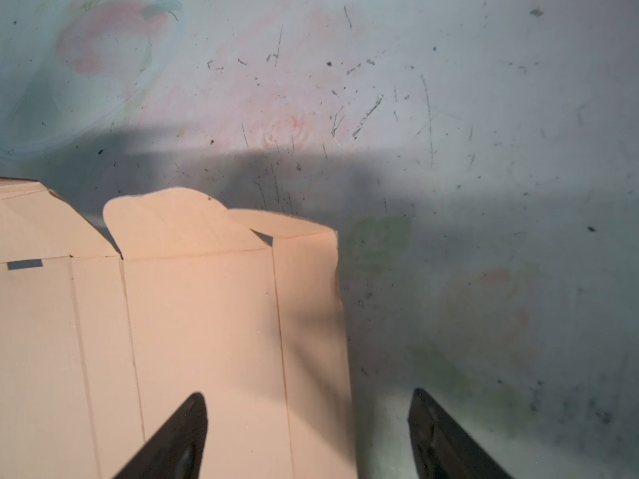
<question>I'd like to know which is nearer the camera: pixel (x=60, y=295) or pixel (x=589, y=189).
1. pixel (x=589, y=189) 2. pixel (x=60, y=295)</question>
<answer>1.</answer>
<question>I'd like to know which is nearer the camera: pixel (x=58, y=117) or pixel (x=196, y=428).
1. pixel (x=196, y=428) 2. pixel (x=58, y=117)</question>
<answer>1.</answer>
<question>I'd like to know which is nearer the camera: pixel (x=404, y=291) or pixel (x=292, y=145).
1. pixel (x=404, y=291) 2. pixel (x=292, y=145)</question>
<answer>1.</answer>
<question>the depth at pixel (x=519, y=133)?
1. 7.5 cm 2. 14.1 cm</question>
<answer>2.</answer>
<question>Pixel (x=60, y=295) to pixel (x=519, y=133), how far?
1. 28.7 cm 2. 57.7 cm 3. 115.8 cm 4. 232.5 cm</question>
<answer>1.</answer>
